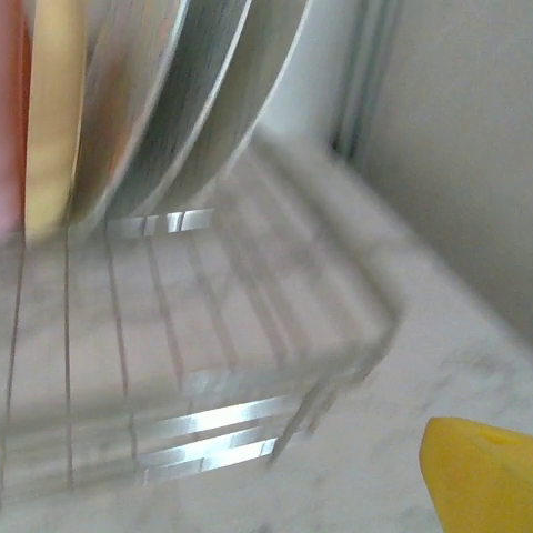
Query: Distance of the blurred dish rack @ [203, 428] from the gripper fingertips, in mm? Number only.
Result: 155
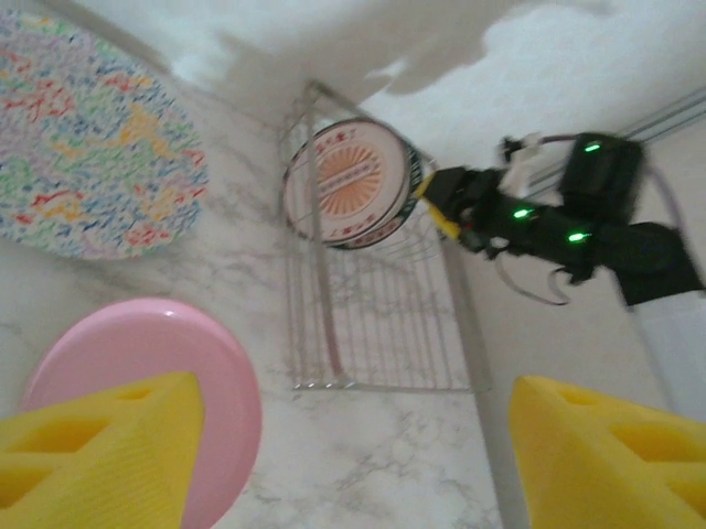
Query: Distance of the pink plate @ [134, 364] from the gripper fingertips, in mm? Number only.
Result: 330
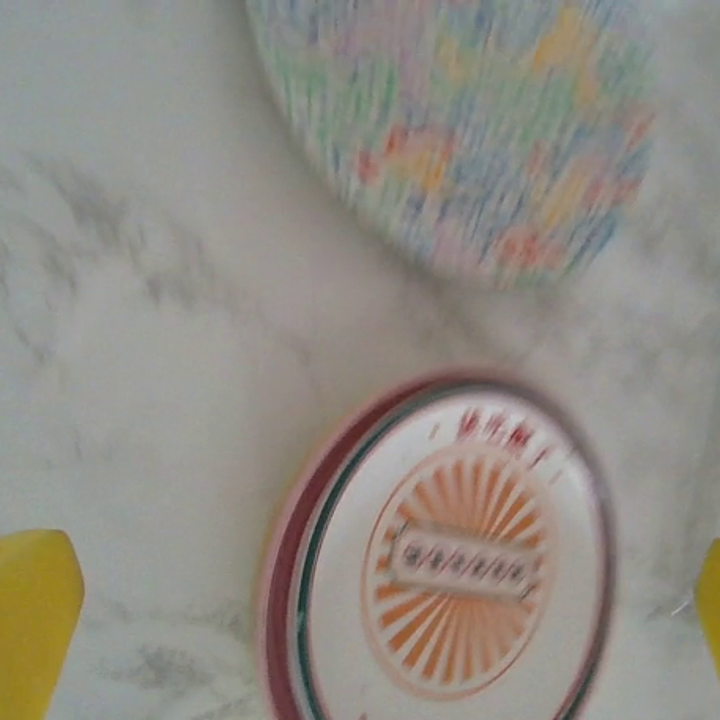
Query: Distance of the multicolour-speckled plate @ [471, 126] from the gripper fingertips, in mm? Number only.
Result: 272
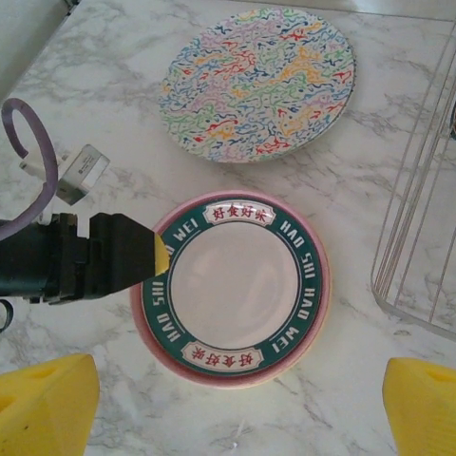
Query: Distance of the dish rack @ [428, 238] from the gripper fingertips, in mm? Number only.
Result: 336
